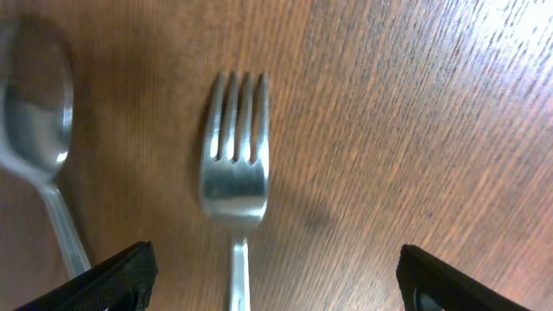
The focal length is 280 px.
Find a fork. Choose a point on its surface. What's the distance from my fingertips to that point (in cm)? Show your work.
Where the fingertips would meet: at (273, 257), depth ≈ 9.5 cm
Fork: at (235, 155), depth ≈ 11.8 cm
Forward = object depth - fingertip depth = 11.8 - 9.5 = 2.3 cm
Right of the fingertips ≈ -1.6 cm
Down from the fingertips ≈ -3.4 cm
Total distance = sqrt(forward^2 + right^2 + down^2) = sqrt(2.3^2 + (-1.6)^2 + (-3.4)^2) = 4.4 cm
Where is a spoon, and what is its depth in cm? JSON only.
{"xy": [35, 67], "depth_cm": 11.4}
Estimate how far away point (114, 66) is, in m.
0.112
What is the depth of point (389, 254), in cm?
13.3
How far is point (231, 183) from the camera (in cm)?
12.1
